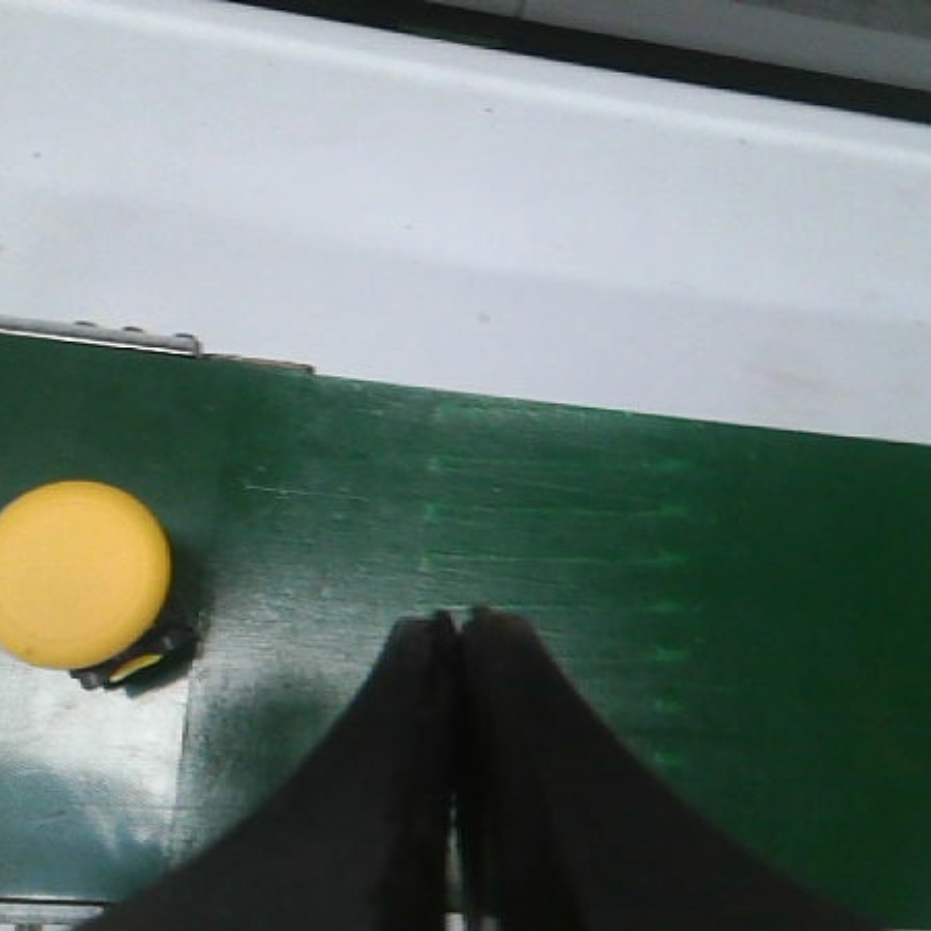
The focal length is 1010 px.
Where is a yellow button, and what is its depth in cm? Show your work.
Pixel: (73, 559)
Endpoints: (5, 507), (135, 638)
Span in the image = √((135 - 5)² + (638 - 507)²) = 185 px
True span ≈ 4.3 cm
Distance from the camera = focal length · true span / span in the image = 1010 · 4.3 / 185 = 23.5 cm
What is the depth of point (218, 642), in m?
0.277
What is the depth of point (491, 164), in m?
0.403
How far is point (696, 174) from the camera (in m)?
0.418
